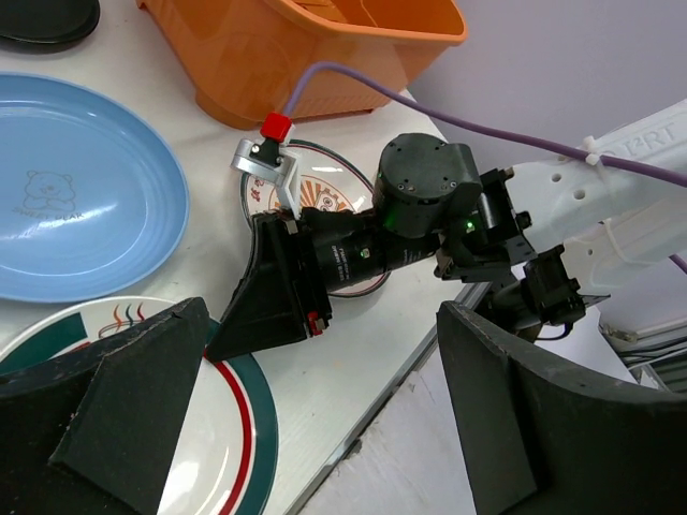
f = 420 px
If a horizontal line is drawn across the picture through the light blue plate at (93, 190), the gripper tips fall below it.
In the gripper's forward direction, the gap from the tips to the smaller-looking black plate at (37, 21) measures 321mm.
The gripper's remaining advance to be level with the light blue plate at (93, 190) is 184mm.
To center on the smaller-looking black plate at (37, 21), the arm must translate left.
